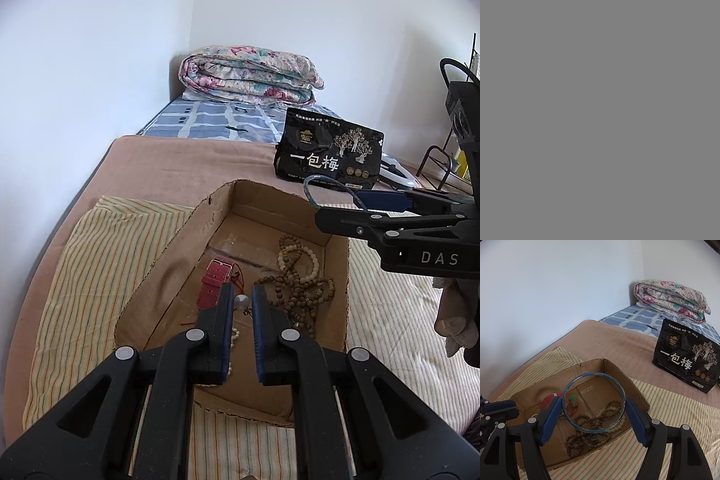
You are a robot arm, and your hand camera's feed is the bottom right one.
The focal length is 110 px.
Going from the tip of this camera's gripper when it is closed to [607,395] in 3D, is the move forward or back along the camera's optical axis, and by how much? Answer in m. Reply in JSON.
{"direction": "forward", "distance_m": 0.132}

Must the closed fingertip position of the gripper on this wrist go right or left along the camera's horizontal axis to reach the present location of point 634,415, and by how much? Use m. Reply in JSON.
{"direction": "right", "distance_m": 0.038}

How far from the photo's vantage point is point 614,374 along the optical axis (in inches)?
10.16

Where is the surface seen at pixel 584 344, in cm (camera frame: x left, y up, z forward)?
(5.8, 6.0, 43.8)

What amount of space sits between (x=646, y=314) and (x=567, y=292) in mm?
613

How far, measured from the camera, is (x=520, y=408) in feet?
0.690

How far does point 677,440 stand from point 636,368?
288 mm

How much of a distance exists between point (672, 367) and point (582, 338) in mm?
362

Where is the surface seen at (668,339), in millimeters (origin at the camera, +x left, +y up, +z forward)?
(-199, 63, 286)

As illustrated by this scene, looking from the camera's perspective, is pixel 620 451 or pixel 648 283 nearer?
pixel 620 451

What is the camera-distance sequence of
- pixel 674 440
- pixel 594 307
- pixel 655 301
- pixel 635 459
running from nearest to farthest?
pixel 674 440, pixel 635 459, pixel 594 307, pixel 655 301

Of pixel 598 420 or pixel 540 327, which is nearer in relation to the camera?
pixel 598 420

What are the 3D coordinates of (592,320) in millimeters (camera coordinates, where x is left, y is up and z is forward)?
(37, 212, 584)

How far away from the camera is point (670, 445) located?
0.150 m

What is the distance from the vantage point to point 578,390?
270 millimetres

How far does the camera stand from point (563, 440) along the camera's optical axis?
177mm

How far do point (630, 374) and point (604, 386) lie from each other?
8.8 centimetres

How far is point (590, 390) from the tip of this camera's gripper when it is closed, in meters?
0.146

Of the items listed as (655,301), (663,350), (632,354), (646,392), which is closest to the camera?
(646,392)

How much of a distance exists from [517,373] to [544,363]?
115mm

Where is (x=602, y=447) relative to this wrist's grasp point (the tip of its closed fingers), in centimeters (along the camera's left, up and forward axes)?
(-1.4, -7.8, 0.1)

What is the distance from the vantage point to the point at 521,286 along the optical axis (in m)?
0.260

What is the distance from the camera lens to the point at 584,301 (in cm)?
53.8

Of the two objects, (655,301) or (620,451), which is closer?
(620,451)

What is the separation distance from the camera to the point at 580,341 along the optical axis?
455 mm

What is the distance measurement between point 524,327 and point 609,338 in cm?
34.3

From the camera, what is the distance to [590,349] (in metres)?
0.413
